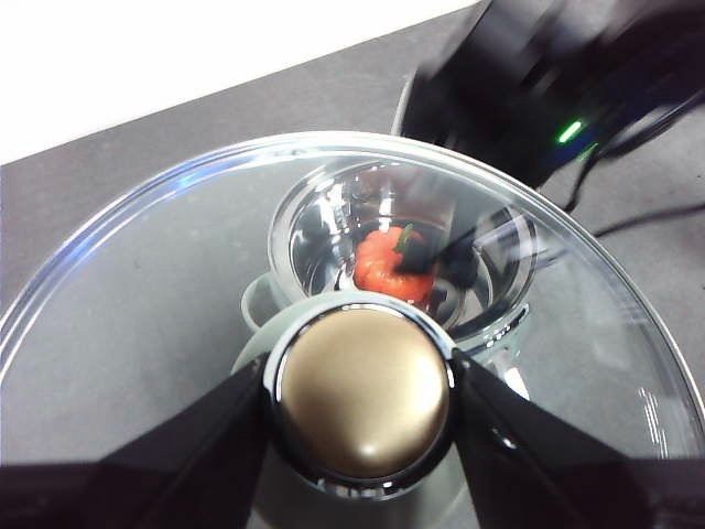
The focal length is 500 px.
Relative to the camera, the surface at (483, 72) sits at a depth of 26.9 centimeters.
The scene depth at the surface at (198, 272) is 56.3 centimeters.
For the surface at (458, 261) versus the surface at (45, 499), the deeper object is the surface at (458, 261).
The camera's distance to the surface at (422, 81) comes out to 29.5 centimeters.
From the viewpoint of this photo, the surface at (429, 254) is 20.6 centimeters away.
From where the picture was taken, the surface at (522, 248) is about 18.9 centimeters away.
